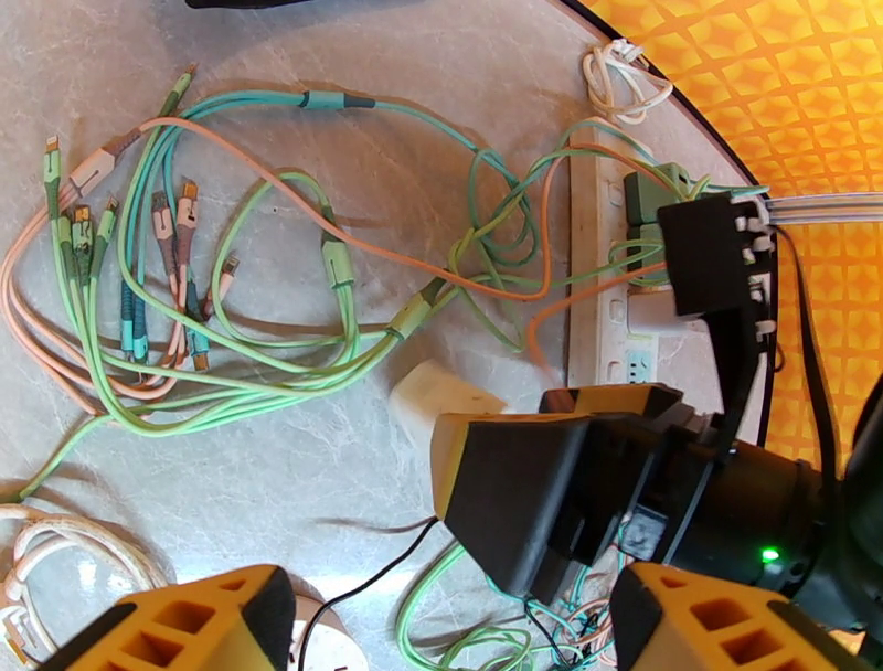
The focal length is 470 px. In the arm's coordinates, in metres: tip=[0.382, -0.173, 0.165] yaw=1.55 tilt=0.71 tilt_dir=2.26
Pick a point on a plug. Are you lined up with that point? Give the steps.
Plug: at (438, 394)
Going straight down, the gripper lands at: (279, 440)
Offset right in the picture ≈ 0.071 m
Offset up in the picture ≈ 0.023 m
Picture right, in the arm's axes = (cos(yaw), sin(yaw)) = (cos(1.55), sin(1.55)) = (0.021, 1.000)
Picture up, in the arm's axes = (-sin(yaw), cos(yaw)) = (-1.000, 0.021)
Move = offset right · picture right + offset up · picture up = 0.071 · (0.021, 1.000) + 0.023 · (-1.000, 0.021) = (-0.022, 0.071) m
Target = tip + move = (0.382, -0.173) + (-0.022, 0.071) = (0.360, -0.102) m
Distance to move = √((-0.022)² + 0.071²) = 0.074 m
Lined up (within 0.02 m)? 0.074 ≥ 0.02, so no
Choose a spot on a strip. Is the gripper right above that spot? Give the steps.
Strip: at (602, 264)
Going straight down, the gripper lands at: (279, 440)
Offset right in the picture ≈ 0.199 m
Offset up in the picture ≈ 0.101 m
Picture right, in the arm's axes = (cos(yaw), sin(yaw)) = (cos(1.55), sin(1.55)) = (0.021, 1.000)
Picture up, in the arm's axes = (-sin(yaw), cos(yaw)) = (-1.000, 0.021)
Move = offset right · picture right + offset up · picture up = 0.199 · (0.021, 1.000) + 0.101 · (-1.000, 0.021) = (-0.097, 0.201) m
Target = tip + move = (0.382, -0.173) + (-0.097, 0.201) = (0.285, 0.028) m
Distance to move = √((-0.097)² + 0.201²) = 0.223 m
Lined up (within 0.02 m)? 0.223 ≥ 0.02, so no
